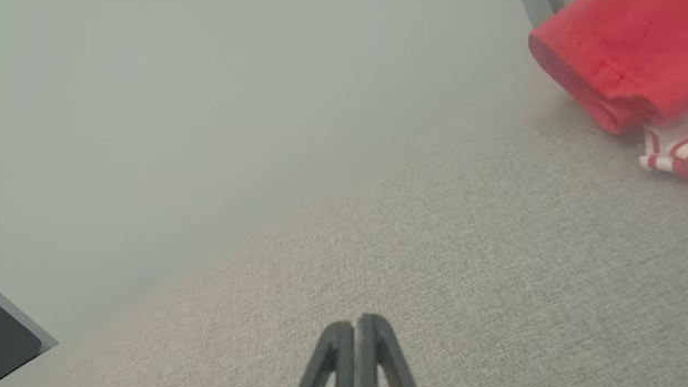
(1) what is distance of point column 613, row 385 to the camera
Report lengths in metres.
Solution: 0.191
(2) Can you tell how far point column 13, row 241 is from the camera in metres?
Solution: 0.895
(3) What's the as-the-crow-flies distance from point column 623, row 369 to point column 310, row 292 in metres?
Solution: 0.199
